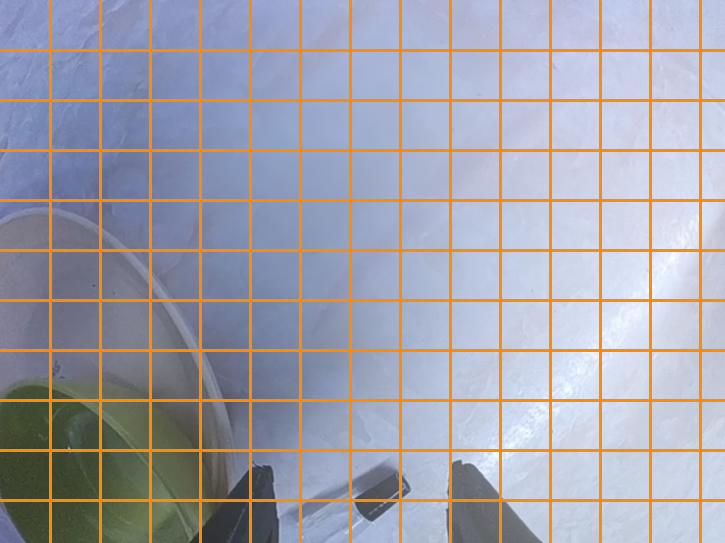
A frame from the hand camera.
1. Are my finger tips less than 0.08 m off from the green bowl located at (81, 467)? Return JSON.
{"result": false}
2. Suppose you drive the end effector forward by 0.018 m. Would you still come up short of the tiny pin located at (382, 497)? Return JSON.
{"result": true}
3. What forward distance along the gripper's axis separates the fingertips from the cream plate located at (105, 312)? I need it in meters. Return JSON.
{"result_m": 0.084}
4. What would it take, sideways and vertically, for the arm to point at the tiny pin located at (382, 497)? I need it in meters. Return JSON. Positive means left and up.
{"left_m": -0.010, "up_m": -0.060}
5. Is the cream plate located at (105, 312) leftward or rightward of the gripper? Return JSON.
{"result": "left"}
